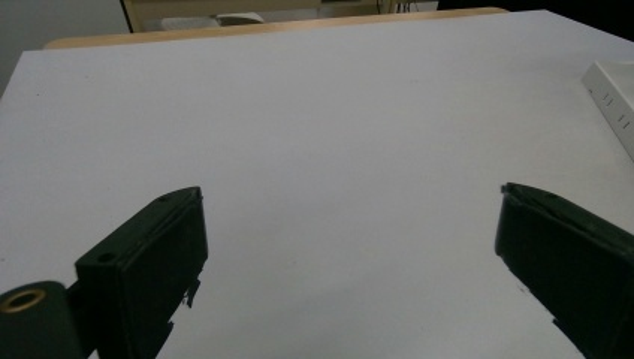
distance camera the spot at (154,335)
1) 31 millimetres 2) 67 millimetres 3) 144 millimetres
-> 2)
Distance of the spot at (479,96) relative to the spot at (154,335)?
1) 359 millimetres 2) 193 millimetres 3) 103 millimetres
-> 1)
How far does the spot at (81,135) lie from the point of view of this shot?
1) 927 millimetres 2) 483 millimetres 3) 252 millimetres 4) 131 millimetres
-> 3)
Compare the spot at (543,102) with the spot at (304,177): which one is closer to the camera?
1) the spot at (304,177) 2) the spot at (543,102)
-> 1)
